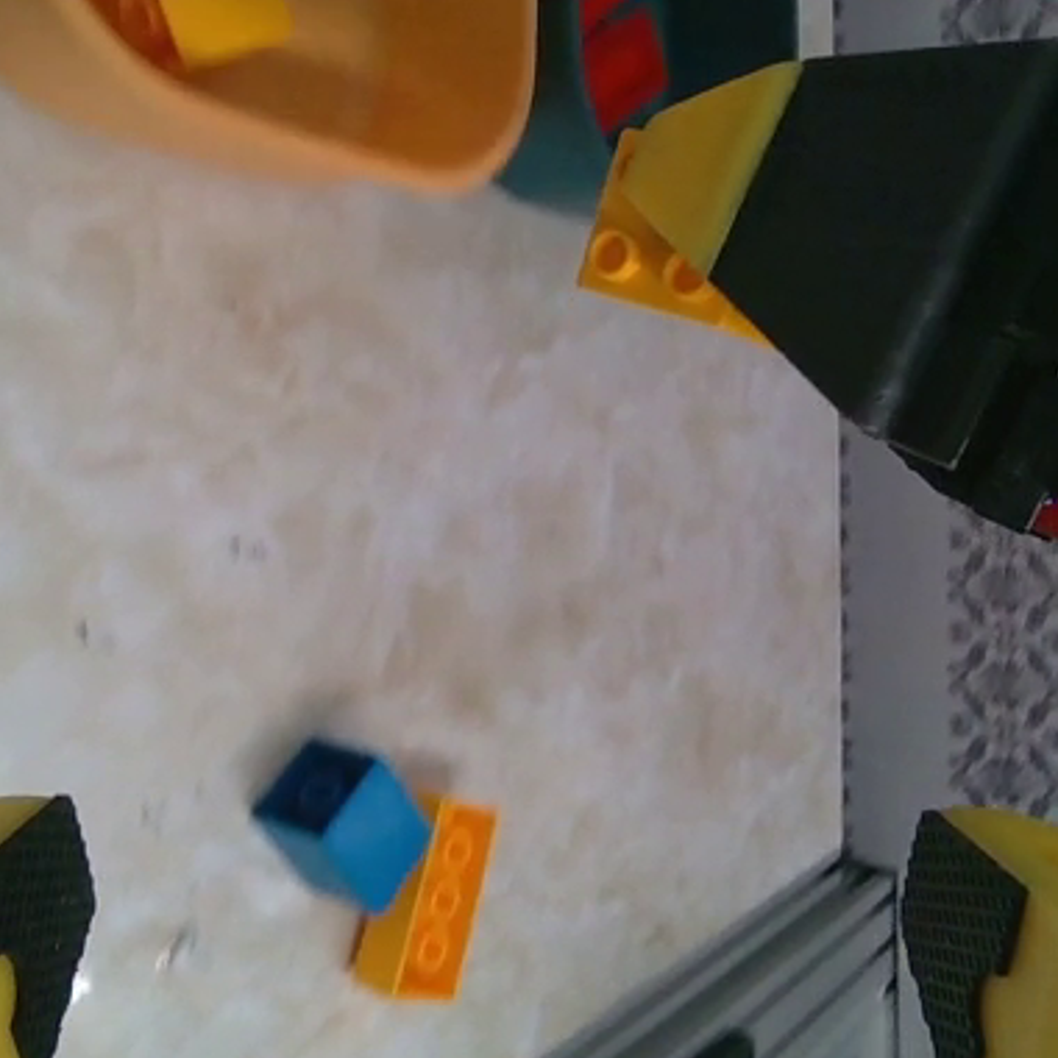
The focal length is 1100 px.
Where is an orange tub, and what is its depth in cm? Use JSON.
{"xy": [399, 84], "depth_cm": 35.6}
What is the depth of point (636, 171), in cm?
19.1
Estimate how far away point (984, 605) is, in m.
0.68
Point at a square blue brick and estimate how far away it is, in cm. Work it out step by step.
Position in the image: (335, 811)
Edges: (290, 766), (406, 882)
Size in pixels = sqrt((406 - 290)^2 + (882 - 766)^2) = 164 px
True size: about 5.0 cm
Depth = focal length * true size / size in pixels = 1100 * 5.0 / 164 = 33.5 cm
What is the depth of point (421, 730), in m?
0.38
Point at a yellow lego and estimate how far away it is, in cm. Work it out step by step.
Position in the image: (410, 948)
Edges: (400, 998), (450, 801)
Size in pixels = sqrt((450 - 400)^2 + (998 - 801)^2) = 203 px
True size: about 6.3 cm
Depth = focal length * true size / size in pixels = 1100 * 6.3 / 203 = 34.1 cm
